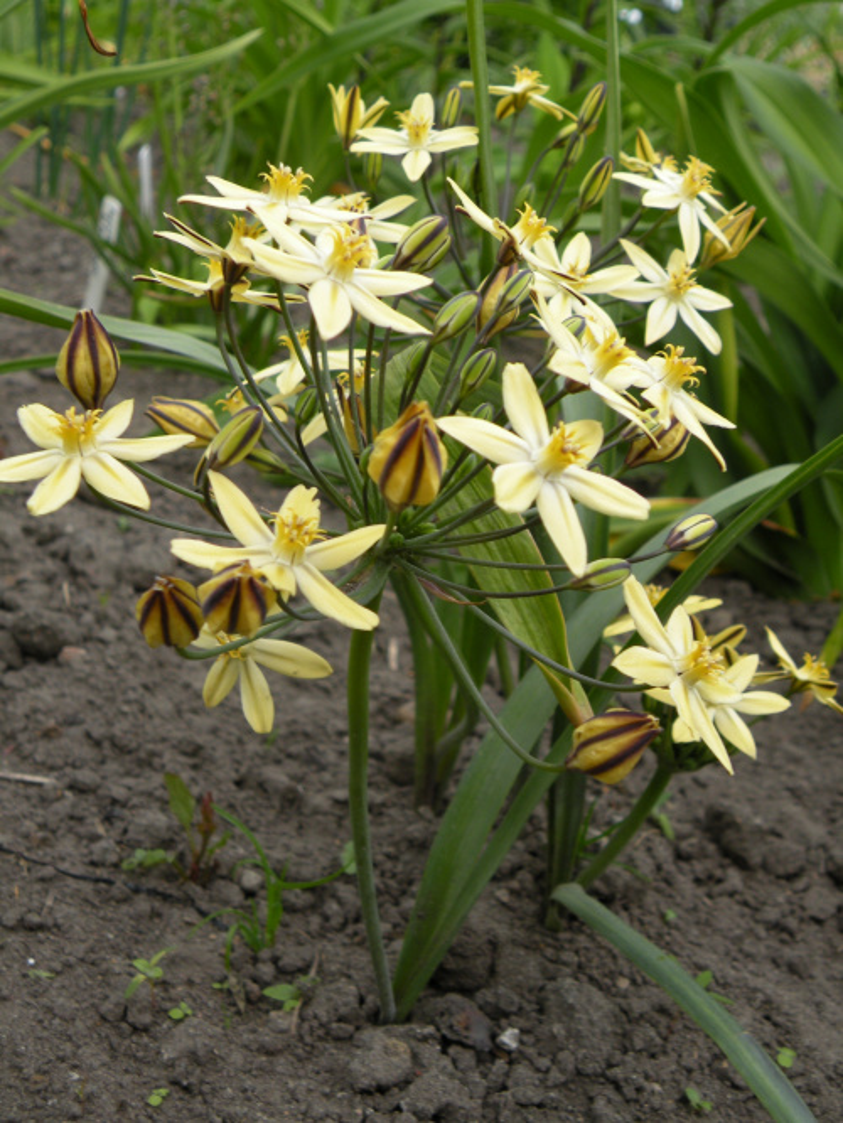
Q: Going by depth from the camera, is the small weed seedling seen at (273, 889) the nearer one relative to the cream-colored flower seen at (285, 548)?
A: nope
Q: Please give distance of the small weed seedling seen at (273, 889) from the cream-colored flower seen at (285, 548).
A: ~16.0 centimetres
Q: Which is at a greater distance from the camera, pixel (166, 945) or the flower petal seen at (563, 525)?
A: pixel (166, 945)
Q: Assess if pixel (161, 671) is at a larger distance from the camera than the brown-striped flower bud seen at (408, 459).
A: yep
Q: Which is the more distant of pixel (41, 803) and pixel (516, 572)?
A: pixel (41, 803)
